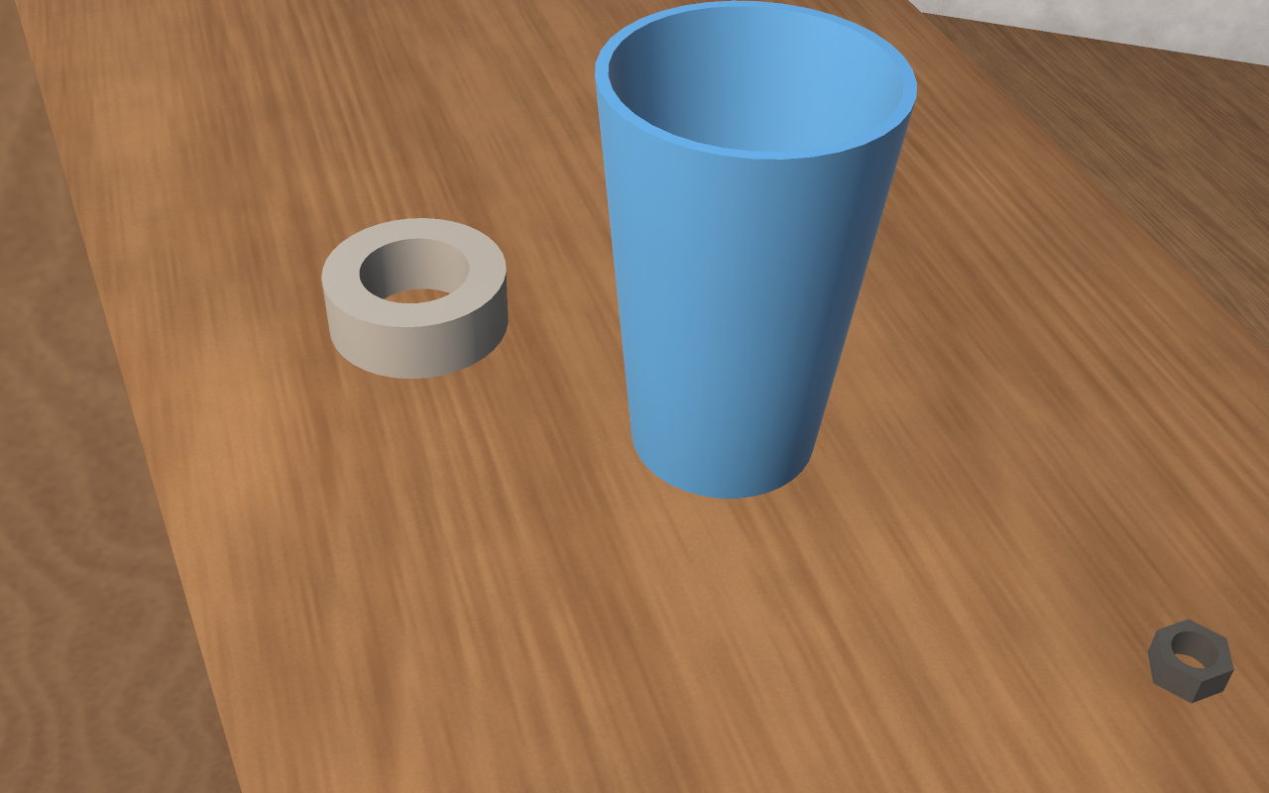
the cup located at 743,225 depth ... 30cm
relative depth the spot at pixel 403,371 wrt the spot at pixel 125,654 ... 18cm
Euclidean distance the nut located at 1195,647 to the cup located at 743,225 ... 15cm
